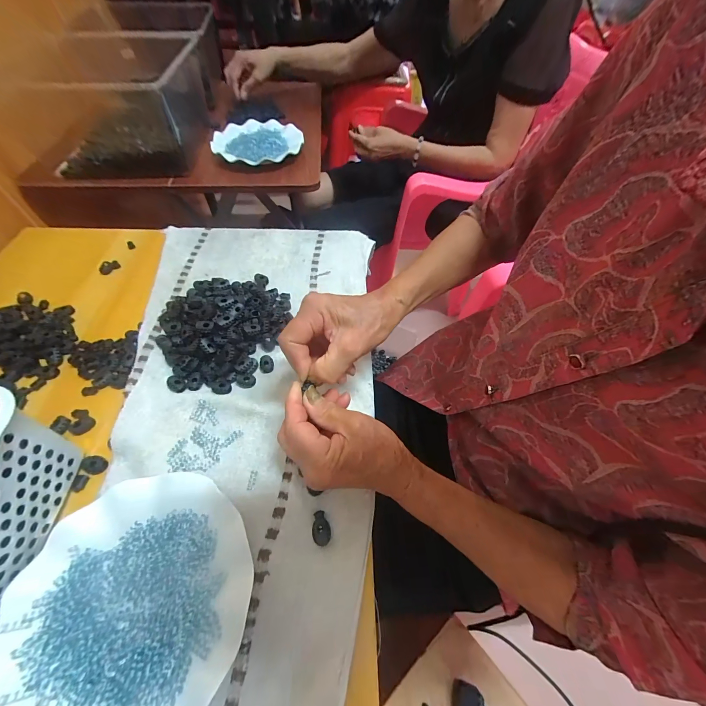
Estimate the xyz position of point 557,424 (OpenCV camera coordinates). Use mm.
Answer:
(174, 60, 255)

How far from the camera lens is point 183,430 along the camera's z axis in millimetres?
332

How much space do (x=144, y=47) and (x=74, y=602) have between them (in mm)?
965

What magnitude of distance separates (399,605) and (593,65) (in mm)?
1134

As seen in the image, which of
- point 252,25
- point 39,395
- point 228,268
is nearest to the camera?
point 39,395

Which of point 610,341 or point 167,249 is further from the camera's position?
point 167,249

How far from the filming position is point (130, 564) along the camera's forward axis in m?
0.258

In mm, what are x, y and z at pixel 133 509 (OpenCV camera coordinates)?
(-203, 145, 277)

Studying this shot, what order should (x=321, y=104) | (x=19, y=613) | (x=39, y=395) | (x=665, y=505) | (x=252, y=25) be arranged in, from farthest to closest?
(x=252, y=25) > (x=321, y=104) > (x=39, y=395) > (x=19, y=613) > (x=665, y=505)

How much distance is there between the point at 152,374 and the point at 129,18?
1144 mm

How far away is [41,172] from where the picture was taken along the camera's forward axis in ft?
1.790

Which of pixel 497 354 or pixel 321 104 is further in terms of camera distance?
pixel 321 104

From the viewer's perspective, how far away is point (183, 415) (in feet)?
1.118

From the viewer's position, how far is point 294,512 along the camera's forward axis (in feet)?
0.963

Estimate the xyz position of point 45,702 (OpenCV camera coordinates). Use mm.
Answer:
(-213, 243, 208)

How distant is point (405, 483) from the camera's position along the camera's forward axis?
0.252 m

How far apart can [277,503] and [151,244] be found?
1.616 feet

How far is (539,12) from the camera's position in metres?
0.516

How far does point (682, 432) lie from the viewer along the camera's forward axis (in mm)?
171

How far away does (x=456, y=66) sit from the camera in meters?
0.618

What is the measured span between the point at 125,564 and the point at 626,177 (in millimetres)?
478

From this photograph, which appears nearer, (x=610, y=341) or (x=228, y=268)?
(x=610, y=341)

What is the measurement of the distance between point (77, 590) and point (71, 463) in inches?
4.45
